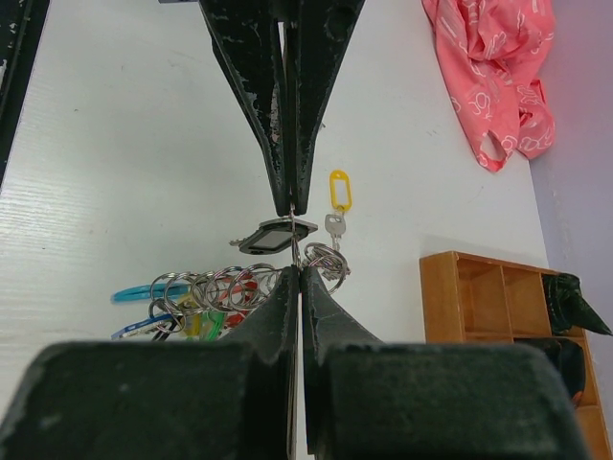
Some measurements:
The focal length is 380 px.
Is the spot at <519, 255> more in the foreground than the keys seen at <335, 227>? -> no
Does the camera see the spot at <76, 317> at a greater distance than the yellow tag seen at <338, 190>? -> no
Is the spot at <536, 33> further back in the scene than the spot at <21, 324>? -> yes
Estimate depth: the spot at <582, 345>. Round it. Don't use digits. -> fifty centimetres
what's the real distance the yellow tag seen at <338, 190> to the spot at <589, 396>
Round it. Don't use digits. -> forty-two centimetres
Camera-to-spot at <589, 396> range? Round it. Don't use digits. -> forty-eight centimetres
